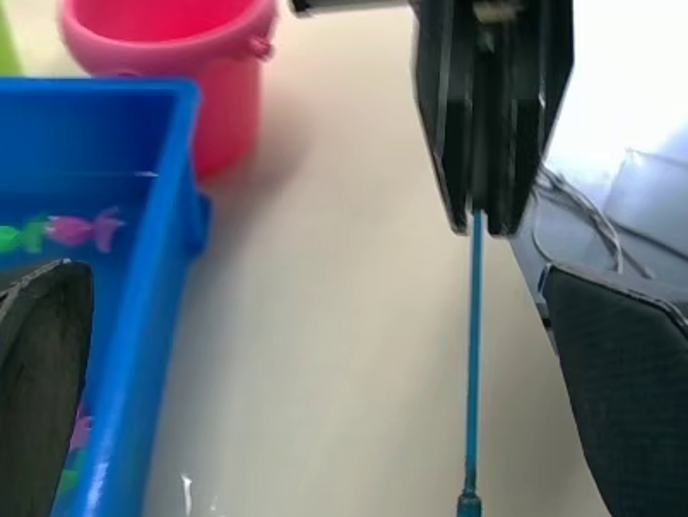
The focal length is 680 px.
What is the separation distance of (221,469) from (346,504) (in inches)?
2.14

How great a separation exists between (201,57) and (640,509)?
1.016 feet

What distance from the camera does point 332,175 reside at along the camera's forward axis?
16.00 inches

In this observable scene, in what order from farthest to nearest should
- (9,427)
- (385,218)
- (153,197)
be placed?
(385,218), (153,197), (9,427)

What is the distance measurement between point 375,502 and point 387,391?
0.177ft

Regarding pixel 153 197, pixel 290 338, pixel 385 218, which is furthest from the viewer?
pixel 385 218

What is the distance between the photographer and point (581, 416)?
0.093 metres

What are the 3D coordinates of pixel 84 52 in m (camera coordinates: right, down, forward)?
(-0.132, -0.105, 0.341)

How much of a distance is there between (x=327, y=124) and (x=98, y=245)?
0.173m

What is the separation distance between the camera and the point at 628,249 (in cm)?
132.3

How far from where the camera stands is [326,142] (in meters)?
0.426

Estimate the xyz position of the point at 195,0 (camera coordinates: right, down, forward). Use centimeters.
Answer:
(-9.1, -15.7, 41.8)

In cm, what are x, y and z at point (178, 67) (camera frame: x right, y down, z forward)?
(-8.3, -9.5, 33.8)

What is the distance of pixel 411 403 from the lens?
30.2 centimetres

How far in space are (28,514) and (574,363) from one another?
72mm

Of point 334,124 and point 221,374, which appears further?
point 334,124

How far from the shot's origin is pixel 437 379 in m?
0.311

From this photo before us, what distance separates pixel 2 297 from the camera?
0.069m

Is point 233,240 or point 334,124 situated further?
point 334,124

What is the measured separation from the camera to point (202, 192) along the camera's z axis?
0.388m

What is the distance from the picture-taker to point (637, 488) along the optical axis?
78 mm

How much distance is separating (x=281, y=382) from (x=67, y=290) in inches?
9.09
